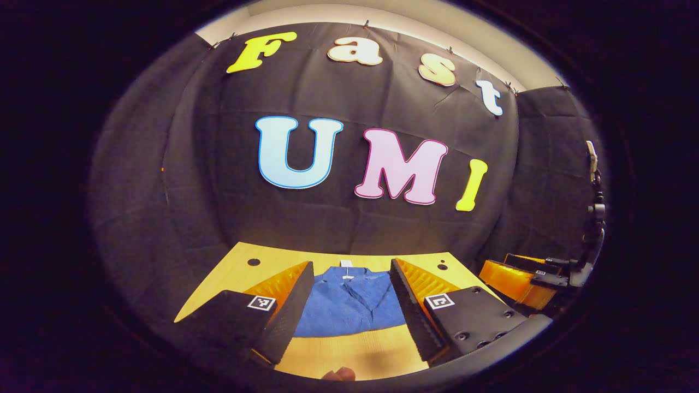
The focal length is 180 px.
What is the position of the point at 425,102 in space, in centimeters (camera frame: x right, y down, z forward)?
(26.8, -39.6, 48.2)

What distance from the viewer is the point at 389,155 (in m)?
0.549

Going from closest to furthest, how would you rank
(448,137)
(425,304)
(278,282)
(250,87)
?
(425,304) < (278,282) < (250,87) < (448,137)

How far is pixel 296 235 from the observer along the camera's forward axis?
654mm

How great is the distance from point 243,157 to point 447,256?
98.7cm

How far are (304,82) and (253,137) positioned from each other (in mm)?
259

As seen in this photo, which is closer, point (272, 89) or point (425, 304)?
point (425, 304)

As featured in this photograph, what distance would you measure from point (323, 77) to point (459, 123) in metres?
0.532

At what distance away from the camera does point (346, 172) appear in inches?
22.39

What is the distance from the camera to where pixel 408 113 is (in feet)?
1.633

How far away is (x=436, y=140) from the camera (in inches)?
21.45

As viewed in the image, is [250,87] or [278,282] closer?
[278,282]

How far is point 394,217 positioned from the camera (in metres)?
0.659

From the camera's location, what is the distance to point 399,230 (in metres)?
0.689

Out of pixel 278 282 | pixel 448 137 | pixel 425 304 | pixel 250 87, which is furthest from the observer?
pixel 448 137

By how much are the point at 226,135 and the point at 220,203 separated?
29.9 centimetres

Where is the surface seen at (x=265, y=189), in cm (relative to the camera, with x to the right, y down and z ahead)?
(-29.3, -4.7, 55.7)

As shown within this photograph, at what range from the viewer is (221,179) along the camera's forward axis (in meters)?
0.509

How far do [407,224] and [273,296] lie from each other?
0.664 m

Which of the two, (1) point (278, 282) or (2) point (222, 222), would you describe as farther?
(2) point (222, 222)

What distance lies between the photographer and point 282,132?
18.84 inches

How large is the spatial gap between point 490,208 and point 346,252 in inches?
29.46

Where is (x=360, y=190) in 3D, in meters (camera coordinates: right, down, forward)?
(0.037, -0.042, 0.593)
